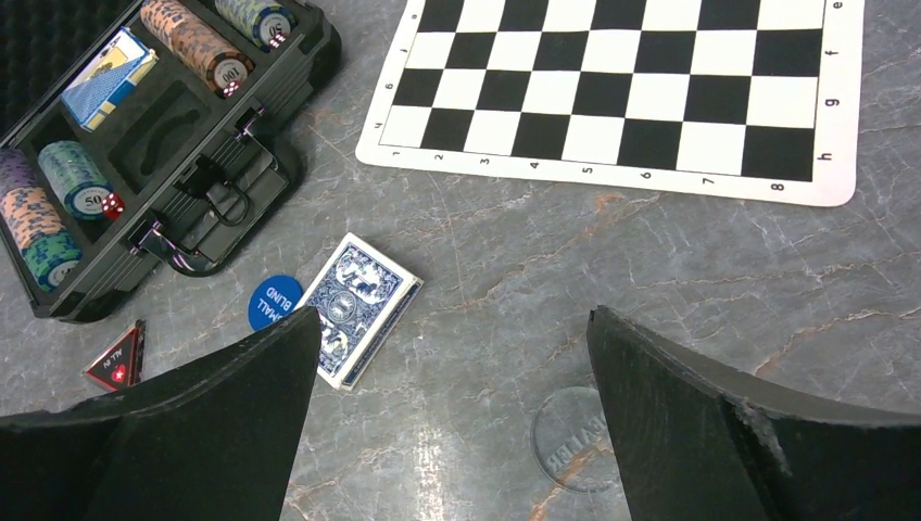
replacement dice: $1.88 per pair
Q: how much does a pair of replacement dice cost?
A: a pair of replacement dice costs $1.88.
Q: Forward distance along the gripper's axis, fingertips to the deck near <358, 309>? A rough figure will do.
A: 9 centimeters.
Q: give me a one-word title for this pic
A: games
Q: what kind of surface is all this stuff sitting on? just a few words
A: grey marble-look surface
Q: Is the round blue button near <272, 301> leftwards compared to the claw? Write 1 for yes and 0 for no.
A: 1
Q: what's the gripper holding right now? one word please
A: nothing
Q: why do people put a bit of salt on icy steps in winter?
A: salt lowers the freezing point of water, so it helps the ice melt.
